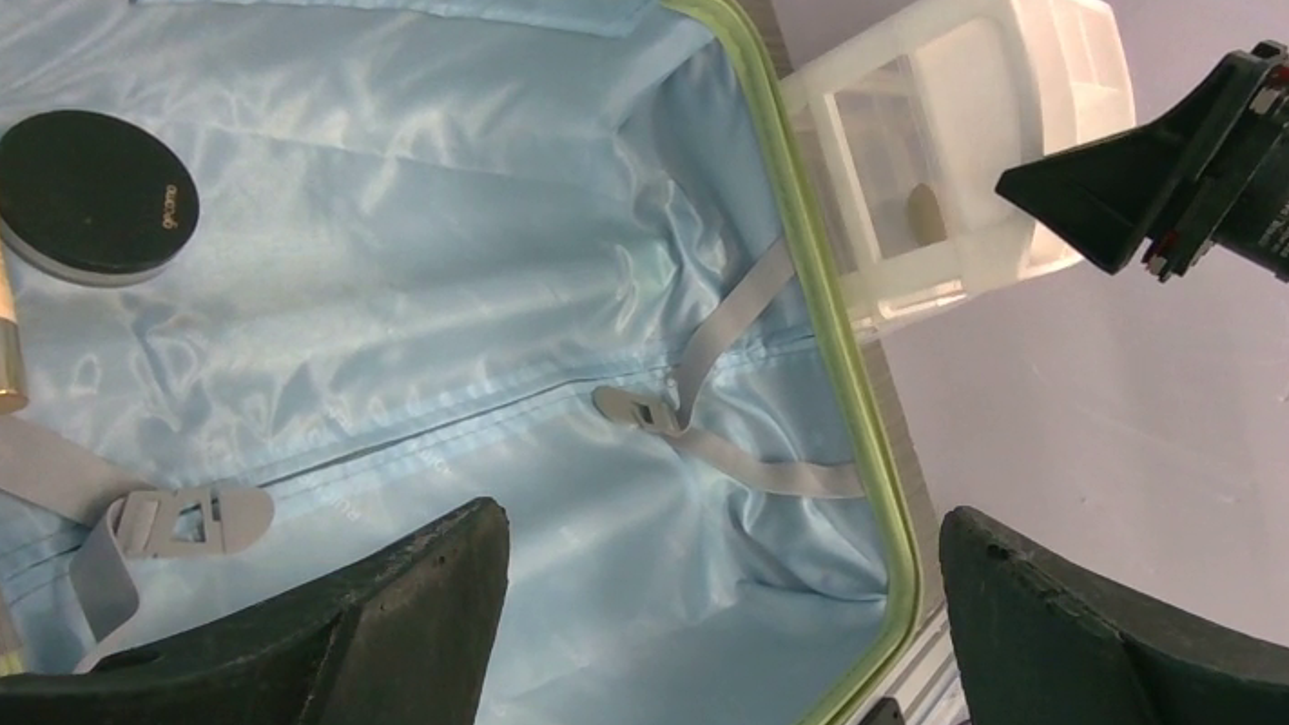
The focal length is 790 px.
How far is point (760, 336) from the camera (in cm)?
52.2
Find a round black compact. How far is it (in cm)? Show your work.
Position in the image: (96, 202)
Endpoints: (95, 113), (95, 285)
Apparent span = 285 − 113 = 172 px
Actual span ≈ 6.7 cm
Distance = focal length × actual span / apparent span = 790 × 6.7 / 172 = 30.8 cm
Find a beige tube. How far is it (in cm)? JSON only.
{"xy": [6, 388], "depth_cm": 25.6}
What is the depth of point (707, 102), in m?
0.500
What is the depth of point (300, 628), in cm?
8.2
